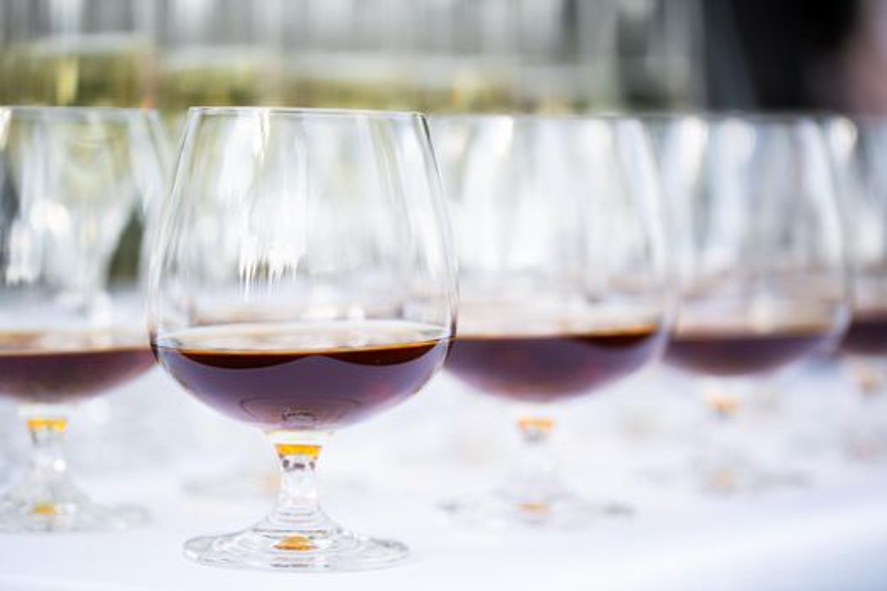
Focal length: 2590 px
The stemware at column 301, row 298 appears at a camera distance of 77.4 cm.
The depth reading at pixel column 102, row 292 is 87.0 cm.
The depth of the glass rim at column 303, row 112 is 76.7 cm.
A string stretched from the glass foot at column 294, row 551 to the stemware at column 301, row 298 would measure 7.5 cm.
